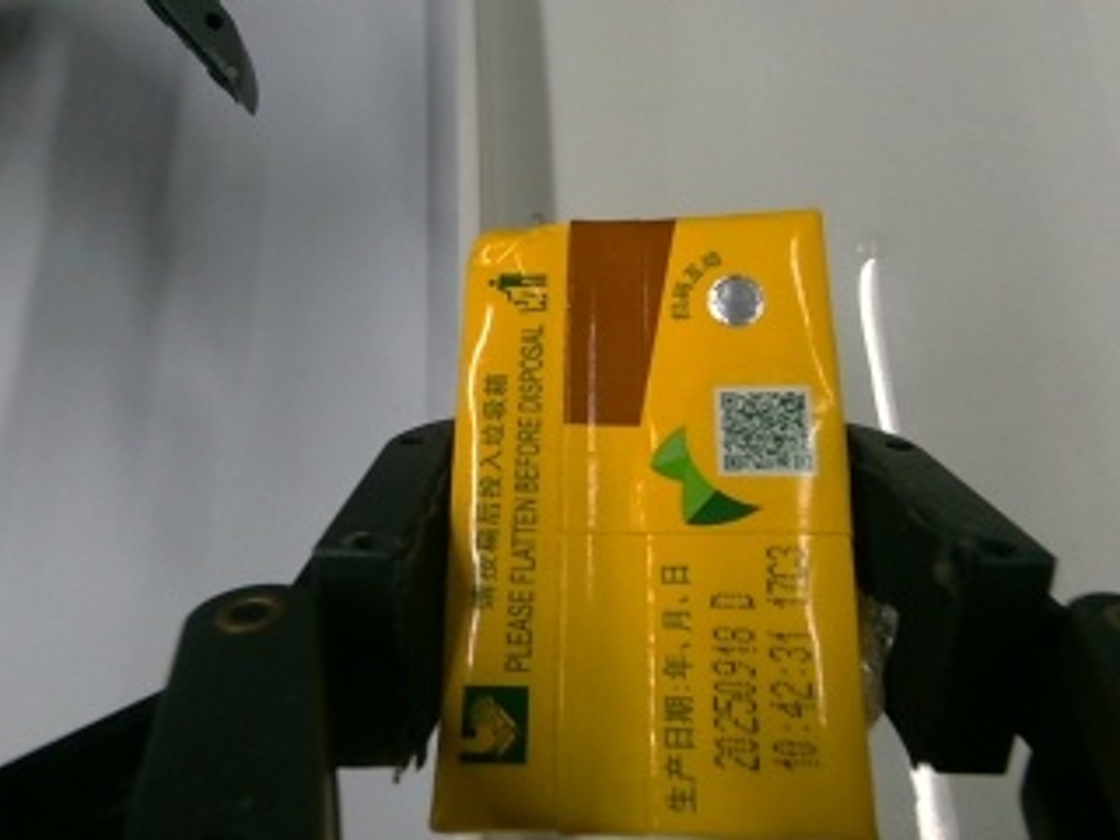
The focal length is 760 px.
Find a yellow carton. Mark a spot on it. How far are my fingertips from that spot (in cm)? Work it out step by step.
Where the fingertips would meet: at (629, 464), depth: about 11.2 cm
Yellow carton: at (656, 705), depth: about 6.2 cm
Ahead = object depth - fingertip depth = 6.2 - 11.2 = -5.0 cm
Right of the fingertips: about -0.2 cm
Down from the fingertips: about 1.7 cm
Distance = sqrt(ahead^2 + right^2 + down^2) = sqrt((-5.0)^2 + (-0.2)^2 + 1.7^2) = 5.3 cm
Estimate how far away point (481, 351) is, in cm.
7.4
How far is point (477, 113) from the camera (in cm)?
18.2
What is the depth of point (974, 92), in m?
0.217
